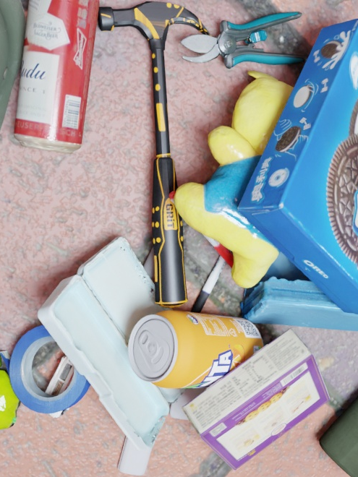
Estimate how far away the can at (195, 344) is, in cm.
70.7
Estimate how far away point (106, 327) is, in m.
0.683
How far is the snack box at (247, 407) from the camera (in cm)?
73.4
